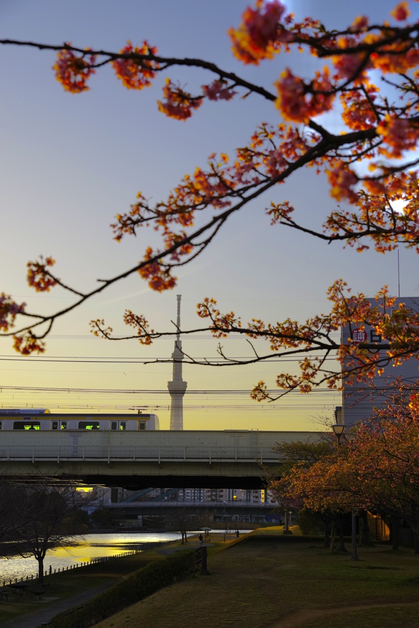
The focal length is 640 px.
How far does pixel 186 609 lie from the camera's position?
16562 mm

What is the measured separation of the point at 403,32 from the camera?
15.9ft

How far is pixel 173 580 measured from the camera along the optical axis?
22.9 m

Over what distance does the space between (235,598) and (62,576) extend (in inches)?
1080

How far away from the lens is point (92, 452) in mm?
46156

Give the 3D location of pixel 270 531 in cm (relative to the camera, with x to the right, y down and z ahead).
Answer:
(717, 2566, 7550)

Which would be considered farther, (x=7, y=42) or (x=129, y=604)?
(x=129, y=604)

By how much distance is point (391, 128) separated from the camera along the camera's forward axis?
202 inches

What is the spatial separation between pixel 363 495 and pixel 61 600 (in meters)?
18.9

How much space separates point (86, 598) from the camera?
3262 cm

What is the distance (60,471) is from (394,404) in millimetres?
28395

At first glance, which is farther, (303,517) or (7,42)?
(303,517)

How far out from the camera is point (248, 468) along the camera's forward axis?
4609 cm

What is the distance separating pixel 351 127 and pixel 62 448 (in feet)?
139

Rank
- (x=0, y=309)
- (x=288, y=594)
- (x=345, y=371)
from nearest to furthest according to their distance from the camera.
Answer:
(x=0, y=309), (x=345, y=371), (x=288, y=594)

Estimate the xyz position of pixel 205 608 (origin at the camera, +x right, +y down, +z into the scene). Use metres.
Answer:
(-0.10, 7.65, 16.59)

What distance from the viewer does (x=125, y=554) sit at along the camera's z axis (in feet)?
206

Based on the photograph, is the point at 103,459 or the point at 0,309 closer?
the point at 0,309

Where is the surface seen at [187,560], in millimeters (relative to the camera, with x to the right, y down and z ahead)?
(-818, 9119, 23688)

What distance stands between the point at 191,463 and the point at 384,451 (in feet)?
84.7

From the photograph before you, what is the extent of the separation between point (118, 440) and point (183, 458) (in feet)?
16.2

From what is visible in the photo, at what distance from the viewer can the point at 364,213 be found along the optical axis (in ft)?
38.8

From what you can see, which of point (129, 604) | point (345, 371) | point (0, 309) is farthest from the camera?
point (129, 604)
